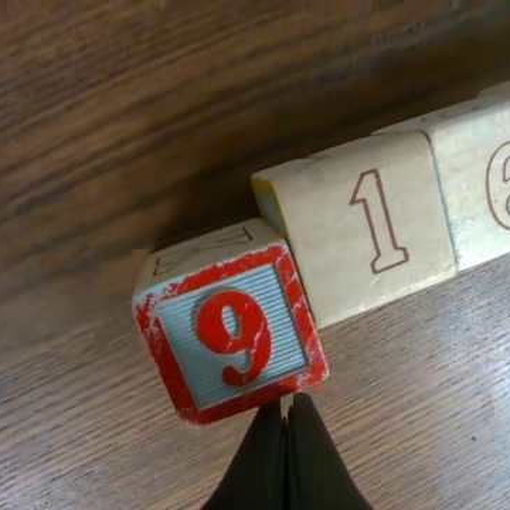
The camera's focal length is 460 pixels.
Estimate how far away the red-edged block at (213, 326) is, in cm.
8.0
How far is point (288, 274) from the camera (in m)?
0.08
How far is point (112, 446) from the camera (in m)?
0.12
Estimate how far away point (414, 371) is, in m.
0.13
